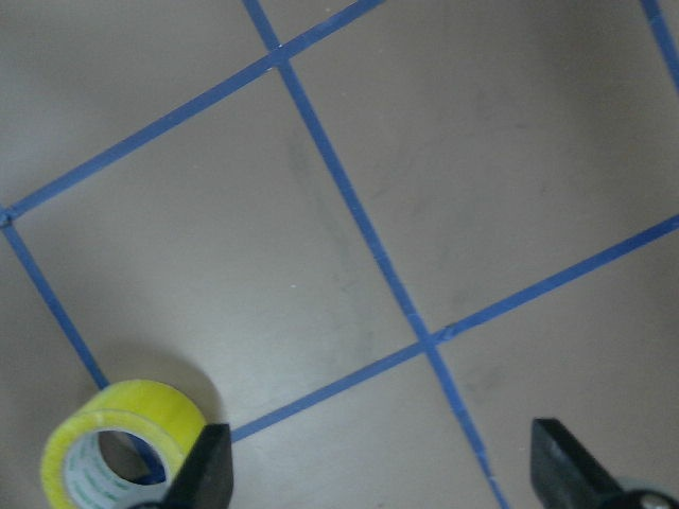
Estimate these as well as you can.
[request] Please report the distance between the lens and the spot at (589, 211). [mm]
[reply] That's 359 millimetres.
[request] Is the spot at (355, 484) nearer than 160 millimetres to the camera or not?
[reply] no
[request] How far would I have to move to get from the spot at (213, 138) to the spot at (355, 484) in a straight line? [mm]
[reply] Looks like 295 millimetres.
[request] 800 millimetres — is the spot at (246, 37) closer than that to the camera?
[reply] yes
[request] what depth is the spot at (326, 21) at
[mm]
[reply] I'd estimate 341 millimetres.
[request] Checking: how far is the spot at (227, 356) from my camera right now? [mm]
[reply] Depth: 388 millimetres.
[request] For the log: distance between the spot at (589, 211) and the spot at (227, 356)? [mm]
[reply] Just about 294 millimetres.
